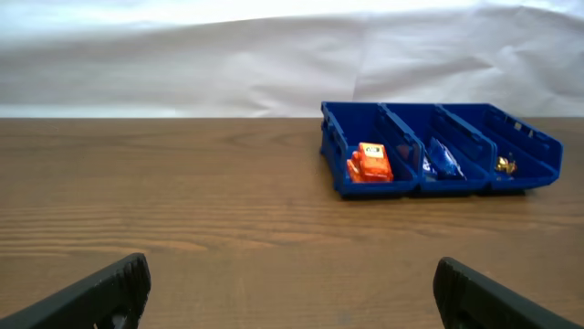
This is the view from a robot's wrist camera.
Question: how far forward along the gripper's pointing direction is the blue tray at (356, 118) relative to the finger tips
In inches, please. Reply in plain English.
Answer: Measured along the approach axis, the fingertips are short of the blue tray at (356, 118) by 16 inches.

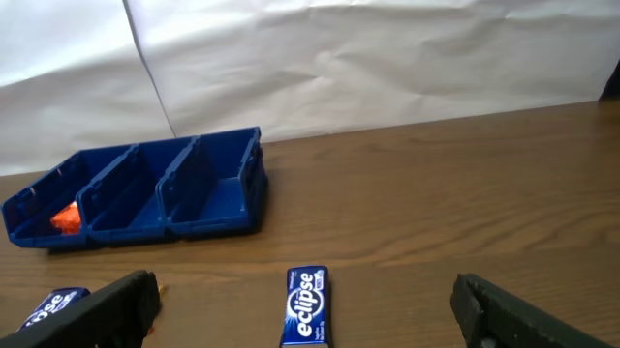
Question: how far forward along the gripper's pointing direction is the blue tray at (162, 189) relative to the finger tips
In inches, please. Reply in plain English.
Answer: Measured along the approach axis, the fingertips are short of the blue tray at (162, 189) by 9 inches.

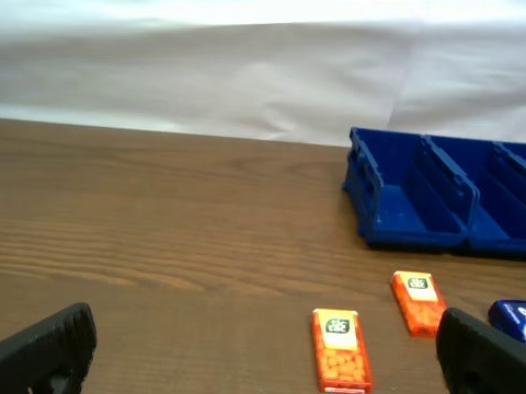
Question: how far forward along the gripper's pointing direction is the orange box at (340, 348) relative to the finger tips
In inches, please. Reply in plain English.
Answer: Measured along the approach axis, the fingertips are short of the orange box at (340, 348) by 5 inches.

